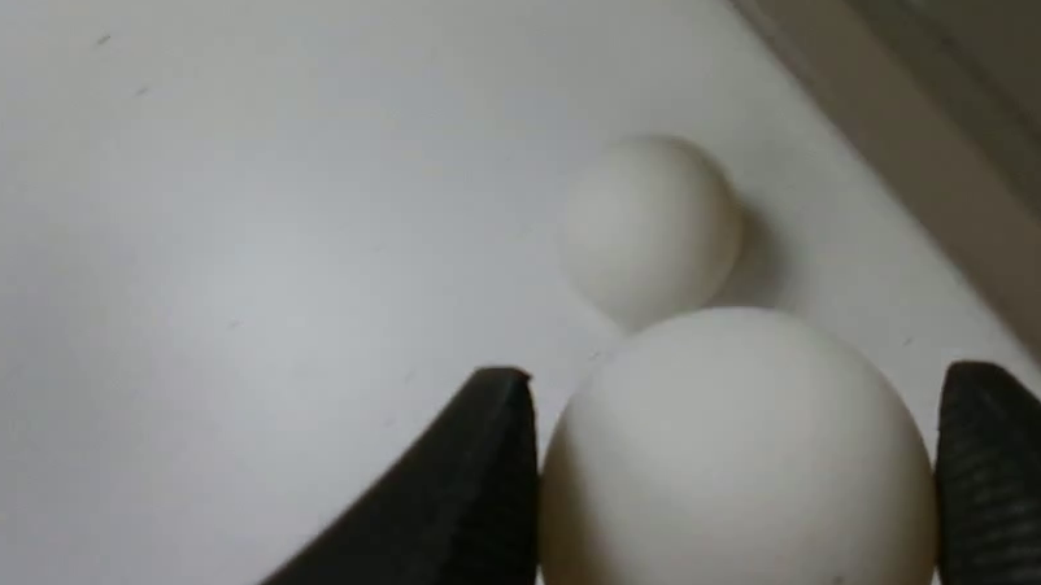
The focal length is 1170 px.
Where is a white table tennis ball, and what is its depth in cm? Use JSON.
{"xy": [737, 462], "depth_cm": 10.3}
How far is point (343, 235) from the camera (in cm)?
27.7
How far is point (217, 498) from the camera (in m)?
0.255
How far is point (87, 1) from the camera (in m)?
0.297
